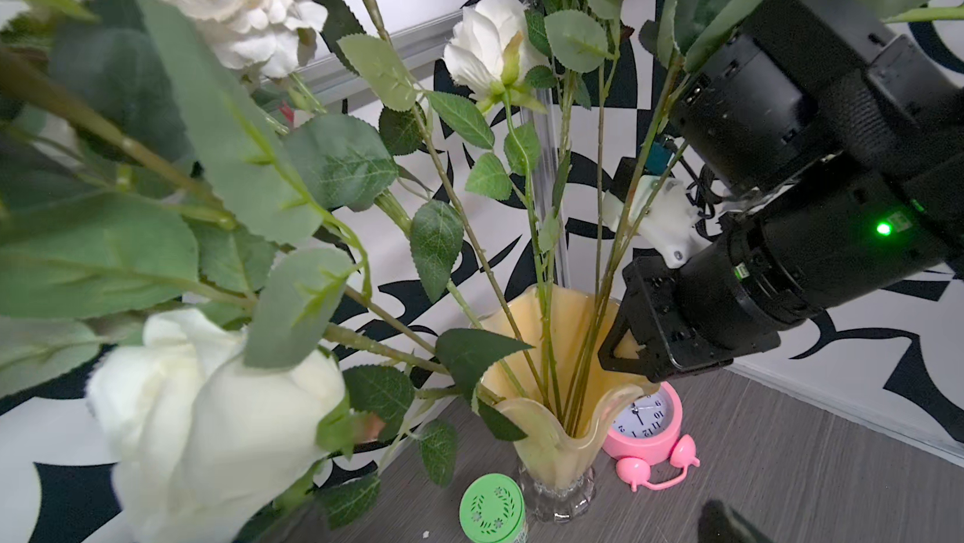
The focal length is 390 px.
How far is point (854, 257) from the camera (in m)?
0.154
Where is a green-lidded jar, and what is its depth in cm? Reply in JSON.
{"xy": [490, 511], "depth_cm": 39.9}
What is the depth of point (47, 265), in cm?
9.5
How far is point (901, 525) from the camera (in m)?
0.374
